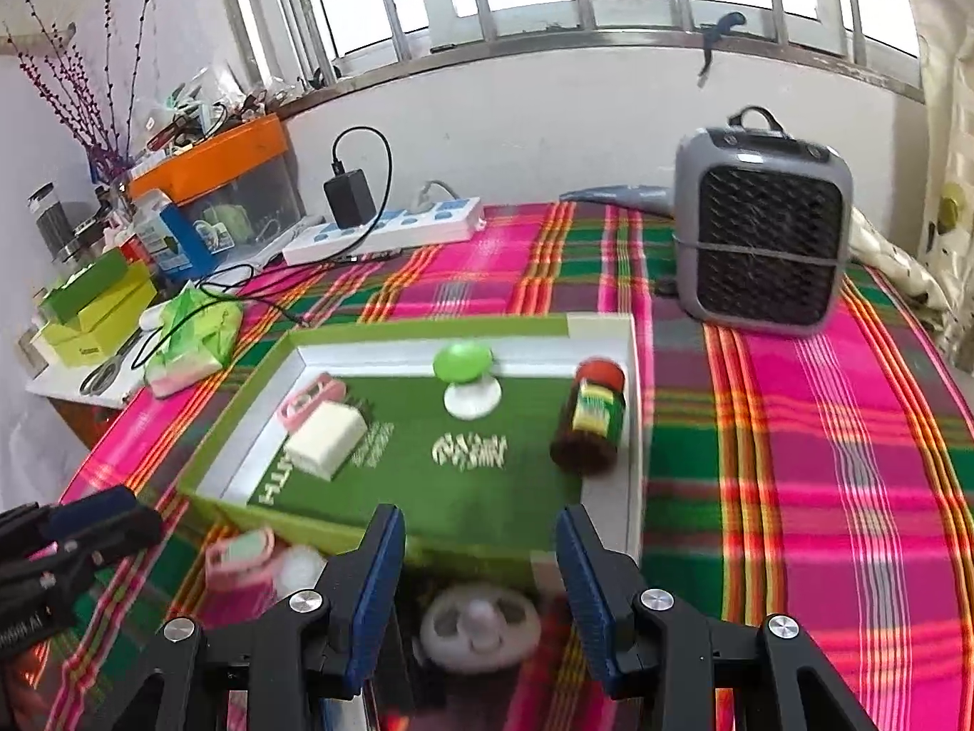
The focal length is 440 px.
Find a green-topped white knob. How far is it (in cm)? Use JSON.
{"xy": [465, 374], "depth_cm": 23.1}
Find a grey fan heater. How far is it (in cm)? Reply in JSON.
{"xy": [761, 228], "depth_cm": 19.8}
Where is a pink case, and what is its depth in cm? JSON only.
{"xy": [241, 556], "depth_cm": 18.3}
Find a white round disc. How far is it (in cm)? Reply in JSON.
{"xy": [480, 627], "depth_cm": 14.1}
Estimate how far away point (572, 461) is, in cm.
19.8
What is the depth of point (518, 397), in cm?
25.0
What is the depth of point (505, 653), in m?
0.137
